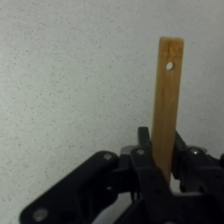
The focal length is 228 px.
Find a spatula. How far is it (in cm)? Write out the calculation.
Position in the image: (168, 93)
Endpoints: (153, 108), (177, 110)
Span in the image = √((177 − 153)² + (110 − 108)²) = 24 px
Actual span ≈ 1.4 cm
Depth = focal length × actual span ÷ span in the image = 228 × 1.4 ÷ 24 = 13.3 cm
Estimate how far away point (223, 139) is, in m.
0.432
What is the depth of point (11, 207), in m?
0.258
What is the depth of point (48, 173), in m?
0.283
